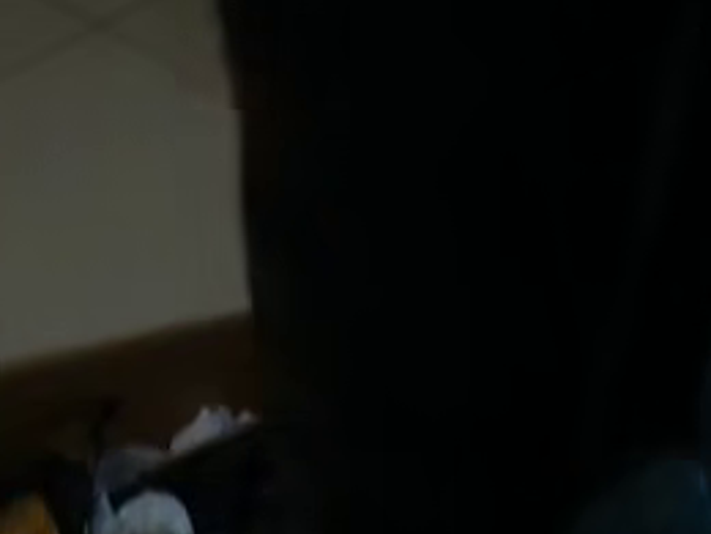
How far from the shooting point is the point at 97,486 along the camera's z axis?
681 millimetres

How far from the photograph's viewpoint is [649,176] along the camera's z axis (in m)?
0.045

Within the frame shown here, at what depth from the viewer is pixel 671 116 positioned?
4.4cm

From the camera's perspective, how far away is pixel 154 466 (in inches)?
27.63

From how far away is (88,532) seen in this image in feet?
2.167
